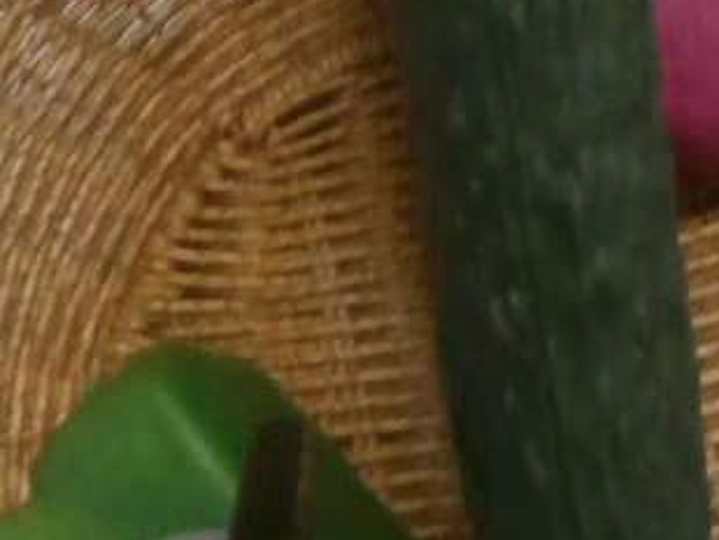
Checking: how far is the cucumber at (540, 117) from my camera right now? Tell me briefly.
18.4 centimetres, roughly.
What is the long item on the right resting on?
It is resting on a brown woven wicker surface.
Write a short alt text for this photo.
A close-up of a long dark green cucumber on woven wicker, with a bright green object at the lower left and a bit of pink at the upper right.
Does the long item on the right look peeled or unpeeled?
It looks unpeeled, with its dark green skin still on.
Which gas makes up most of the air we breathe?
Nitrogen
